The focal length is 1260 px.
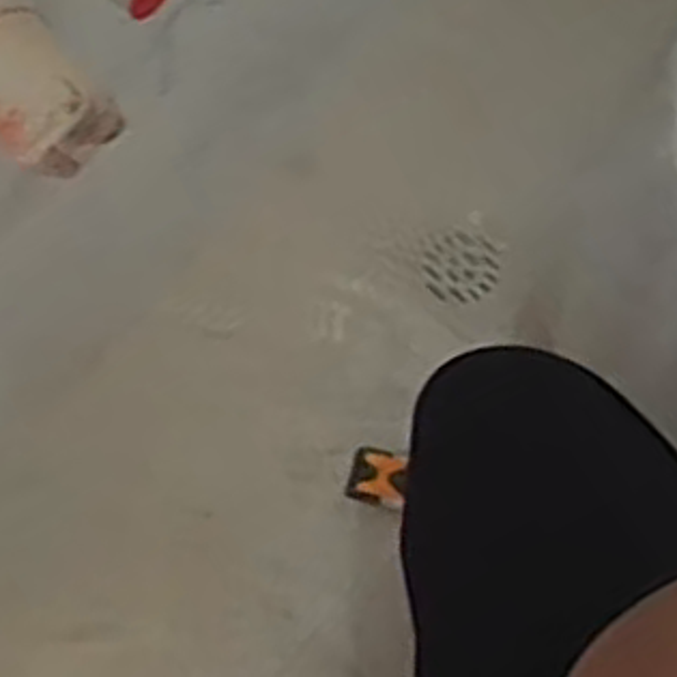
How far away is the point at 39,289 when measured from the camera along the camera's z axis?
0.942 metres

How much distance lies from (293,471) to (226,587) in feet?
0.328

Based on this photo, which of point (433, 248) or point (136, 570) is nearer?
point (136, 570)

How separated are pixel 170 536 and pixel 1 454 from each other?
137 millimetres

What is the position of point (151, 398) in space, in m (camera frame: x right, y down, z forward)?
(-0.142, 0.045, 0.967)

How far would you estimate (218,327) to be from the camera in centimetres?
98.9

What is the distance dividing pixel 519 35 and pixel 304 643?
0.583 meters

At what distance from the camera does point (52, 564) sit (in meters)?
0.915

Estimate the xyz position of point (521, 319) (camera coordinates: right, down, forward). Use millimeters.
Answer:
(148, -16, 1025)

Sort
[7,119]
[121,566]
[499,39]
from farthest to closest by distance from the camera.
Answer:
1. [499,39]
2. [121,566]
3. [7,119]

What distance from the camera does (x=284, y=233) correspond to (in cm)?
101.7

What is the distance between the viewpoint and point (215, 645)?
0.924 meters

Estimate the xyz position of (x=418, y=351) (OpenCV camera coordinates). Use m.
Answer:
(0.064, 0.010, 1.013)

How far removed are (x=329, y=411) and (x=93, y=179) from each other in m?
0.255

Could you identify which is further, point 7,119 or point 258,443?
point 258,443

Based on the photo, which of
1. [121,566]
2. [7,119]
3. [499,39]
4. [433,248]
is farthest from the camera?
[499,39]

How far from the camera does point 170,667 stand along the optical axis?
0.912 metres

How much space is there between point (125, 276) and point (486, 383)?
1.139 feet

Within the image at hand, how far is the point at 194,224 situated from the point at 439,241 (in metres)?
0.206

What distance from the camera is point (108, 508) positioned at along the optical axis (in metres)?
0.937

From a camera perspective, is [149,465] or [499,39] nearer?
[149,465]

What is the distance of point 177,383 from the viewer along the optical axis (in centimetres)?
97.6

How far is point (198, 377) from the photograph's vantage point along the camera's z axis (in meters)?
0.980
